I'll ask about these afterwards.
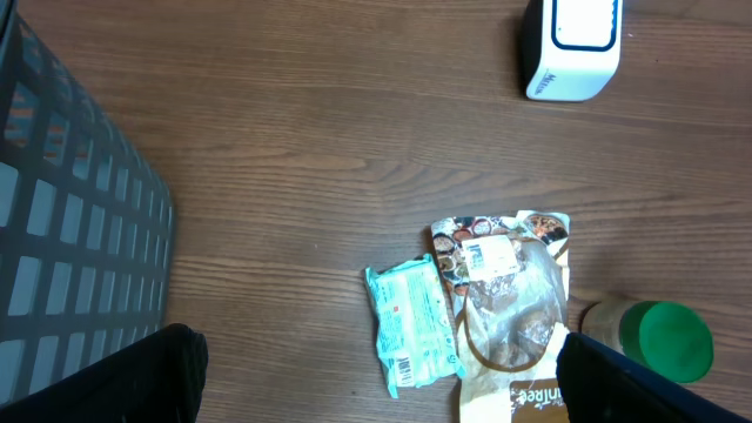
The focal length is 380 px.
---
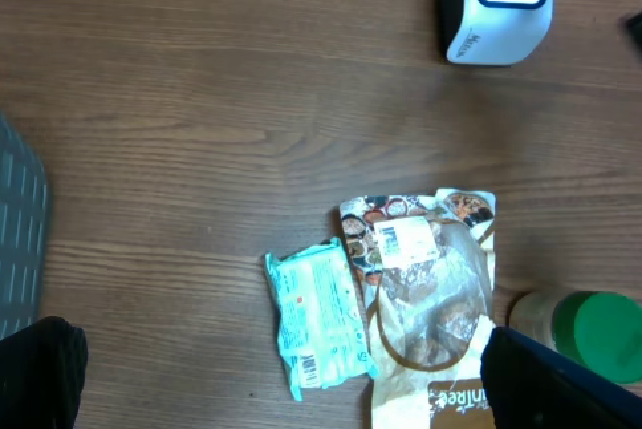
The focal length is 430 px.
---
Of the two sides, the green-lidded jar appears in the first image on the right.
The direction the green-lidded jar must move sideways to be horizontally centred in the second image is left.
